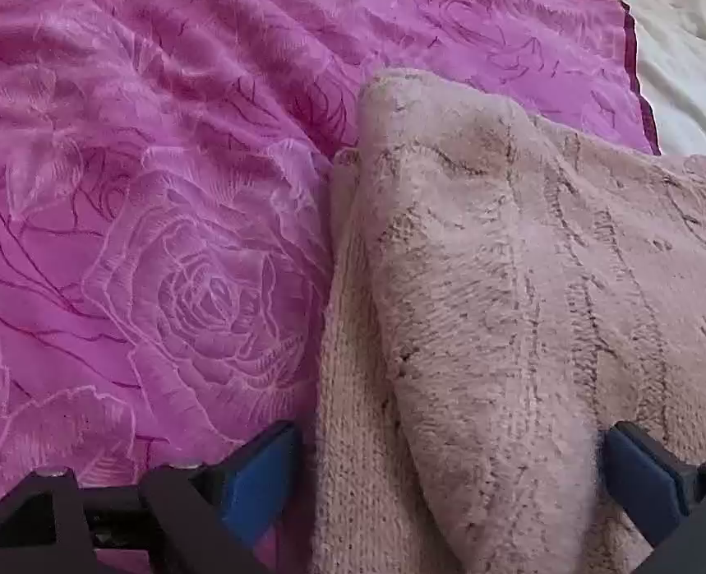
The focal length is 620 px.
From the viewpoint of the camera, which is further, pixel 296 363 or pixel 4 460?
pixel 296 363

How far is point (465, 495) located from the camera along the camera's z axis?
0.12 m

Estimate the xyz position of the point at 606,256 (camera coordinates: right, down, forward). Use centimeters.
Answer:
(7.7, -0.9, 17.6)

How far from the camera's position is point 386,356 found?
14.1 cm

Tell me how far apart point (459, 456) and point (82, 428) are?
9.7 cm

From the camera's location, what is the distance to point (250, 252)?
0.19 meters

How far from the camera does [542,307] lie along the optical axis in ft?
0.50

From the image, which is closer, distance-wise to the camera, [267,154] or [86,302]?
[86,302]

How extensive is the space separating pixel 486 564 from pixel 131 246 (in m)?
0.14

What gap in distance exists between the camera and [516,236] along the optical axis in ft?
0.55

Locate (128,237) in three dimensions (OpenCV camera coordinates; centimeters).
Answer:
(-7.2, -1.6, 18.6)

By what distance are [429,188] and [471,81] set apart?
15.7 centimetres

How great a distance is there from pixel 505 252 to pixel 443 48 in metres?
0.19

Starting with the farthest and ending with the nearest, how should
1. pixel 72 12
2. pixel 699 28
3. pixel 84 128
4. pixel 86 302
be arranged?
1. pixel 699 28
2. pixel 72 12
3. pixel 84 128
4. pixel 86 302

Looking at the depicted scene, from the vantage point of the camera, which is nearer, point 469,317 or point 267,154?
point 469,317

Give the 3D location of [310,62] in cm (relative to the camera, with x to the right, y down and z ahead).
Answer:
(-2.0, -9.5, 24.9)

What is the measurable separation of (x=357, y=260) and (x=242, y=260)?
0.145 feet

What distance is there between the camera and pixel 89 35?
0.738 feet

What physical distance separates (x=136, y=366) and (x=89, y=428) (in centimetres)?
2.3

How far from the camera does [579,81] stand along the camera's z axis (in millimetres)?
347

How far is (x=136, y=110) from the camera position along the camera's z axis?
21.2 centimetres

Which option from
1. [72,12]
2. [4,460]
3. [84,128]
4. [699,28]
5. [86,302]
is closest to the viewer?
[4,460]

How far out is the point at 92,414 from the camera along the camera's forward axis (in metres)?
0.15
